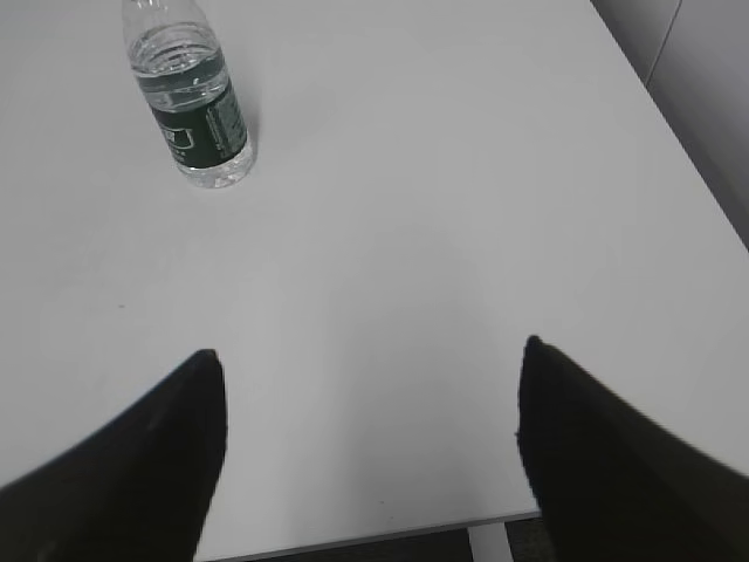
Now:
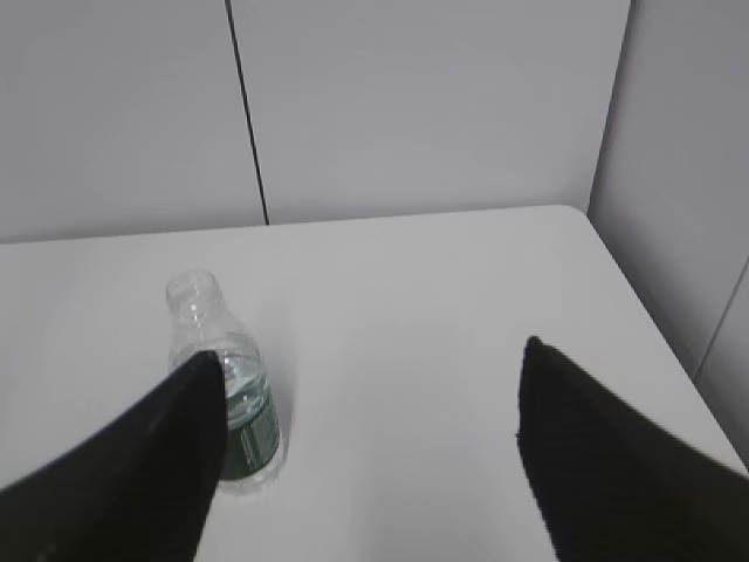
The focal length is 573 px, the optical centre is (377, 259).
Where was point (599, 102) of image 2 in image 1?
out of view
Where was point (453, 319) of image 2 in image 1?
[414, 40]
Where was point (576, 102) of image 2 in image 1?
out of view
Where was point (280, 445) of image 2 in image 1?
[248, 143]
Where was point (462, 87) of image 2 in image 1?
out of view
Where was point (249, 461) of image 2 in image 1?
[219, 147]
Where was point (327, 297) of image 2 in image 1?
[285, 27]
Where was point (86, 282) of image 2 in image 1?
[33, 22]
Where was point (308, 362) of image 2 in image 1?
[270, 83]
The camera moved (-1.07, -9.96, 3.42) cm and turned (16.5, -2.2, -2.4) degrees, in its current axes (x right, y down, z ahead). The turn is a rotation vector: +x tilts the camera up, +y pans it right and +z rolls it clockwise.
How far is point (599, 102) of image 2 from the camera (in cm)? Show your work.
Match in image 1: out of view, so can't triangulate
Depth ≈ 64.0 cm
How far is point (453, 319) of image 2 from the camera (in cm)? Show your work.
Match in image 1: (414, 40)
Lens distortion: small
Corrected for the turn = (414, 40) rotated by (-16.5, 2.2, 2.4) degrees = (439, 216)
Disparity in y = 216 − 319 = -103 px
Pixels from centre = 216 − 259 = -43 px
Depth = (focal length × move down − pixels from centre × move ahead) / disparity = (573 × (-9.96) − (-43) × 3.42) / (-103) = (-5707.08 − (-147.06)) / (-103) = -5560.02 / (-103) = 54.0 cm
